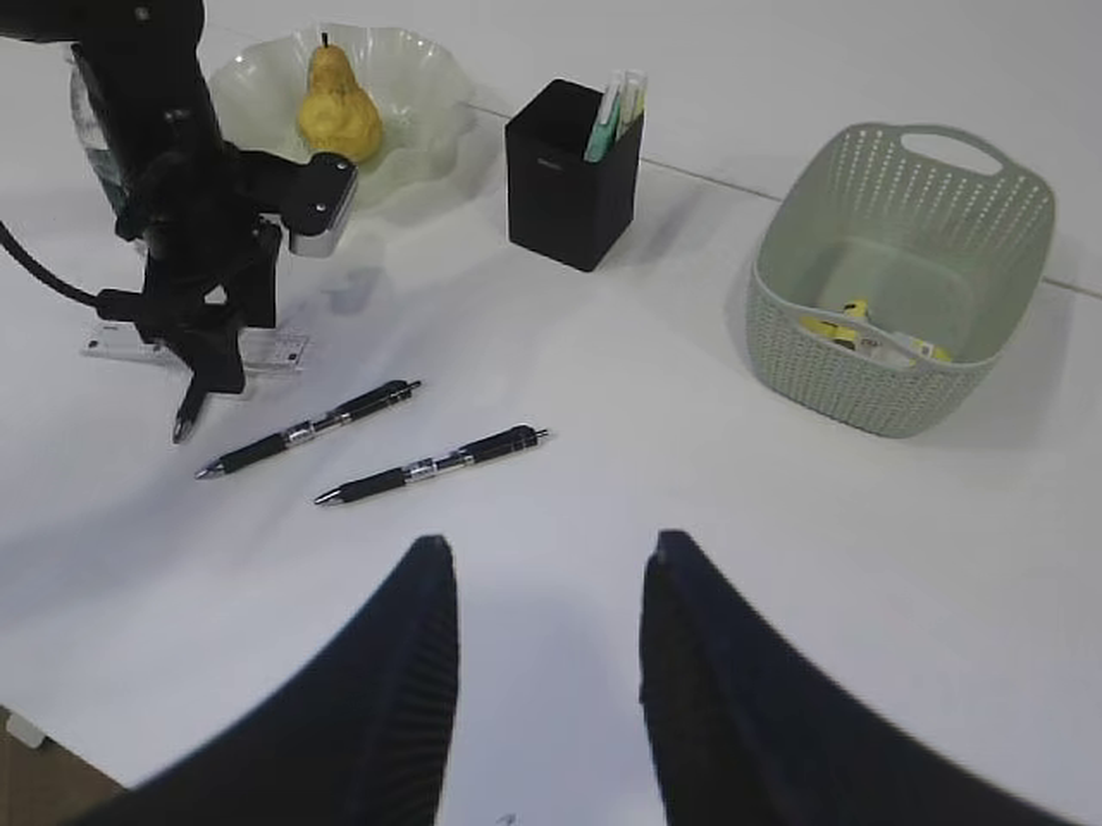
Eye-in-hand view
**Question:** gripper aperture needed for the yellow pear, in cm? Answer in JSON.
**Answer:** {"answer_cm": 5.8}

**Question:** What distance separates the basket from the camera, in cm? Answer in JSON.
**Answer:** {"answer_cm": 63.6}

**Question:** Range to the yellow pear, in cm? Answer in JSON.
**Answer:** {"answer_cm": 67.1}

